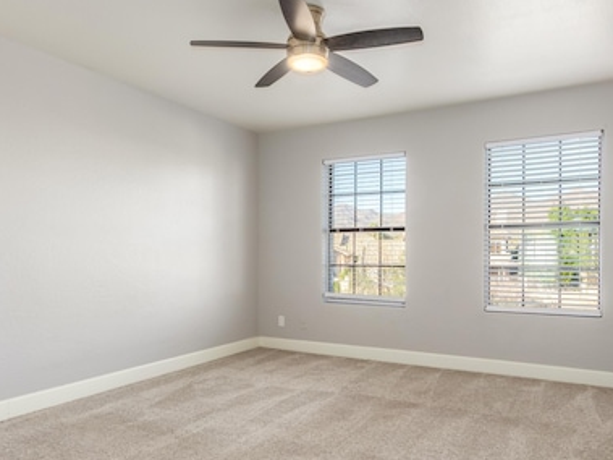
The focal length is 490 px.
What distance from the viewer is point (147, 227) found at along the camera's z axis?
4.61 meters

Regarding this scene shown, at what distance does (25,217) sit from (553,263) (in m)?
4.46

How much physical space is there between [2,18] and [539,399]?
4.67 meters

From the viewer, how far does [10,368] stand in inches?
135

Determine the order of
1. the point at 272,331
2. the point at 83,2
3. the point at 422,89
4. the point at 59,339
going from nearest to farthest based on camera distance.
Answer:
1. the point at 83,2
2. the point at 59,339
3. the point at 422,89
4. the point at 272,331

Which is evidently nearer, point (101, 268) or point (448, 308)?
point (101, 268)

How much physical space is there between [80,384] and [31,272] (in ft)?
3.24

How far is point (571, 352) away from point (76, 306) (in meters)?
4.26

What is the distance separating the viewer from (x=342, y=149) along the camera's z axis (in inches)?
222

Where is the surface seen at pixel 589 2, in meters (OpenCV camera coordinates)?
(1.68, -1.34, 3.03)

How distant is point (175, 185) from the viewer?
495cm

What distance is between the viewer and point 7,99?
3537mm

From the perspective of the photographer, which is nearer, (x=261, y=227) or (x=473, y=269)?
(x=473, y=269)

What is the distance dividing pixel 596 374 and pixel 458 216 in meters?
1.86

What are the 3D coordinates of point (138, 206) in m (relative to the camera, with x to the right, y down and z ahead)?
(-1.53, -0.20, 4.53)

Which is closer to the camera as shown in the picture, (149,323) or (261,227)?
(149,323)

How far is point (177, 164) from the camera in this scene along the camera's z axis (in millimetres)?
4981

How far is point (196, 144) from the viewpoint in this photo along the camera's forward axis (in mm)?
5235

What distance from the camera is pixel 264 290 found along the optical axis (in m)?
6.06

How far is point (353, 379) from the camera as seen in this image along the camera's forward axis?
14.6 ft

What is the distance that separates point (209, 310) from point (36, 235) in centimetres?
207

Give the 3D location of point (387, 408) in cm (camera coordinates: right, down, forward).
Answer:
(60, 134, 361)

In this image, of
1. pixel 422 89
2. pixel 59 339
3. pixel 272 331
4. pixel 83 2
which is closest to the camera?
pixel 83 2
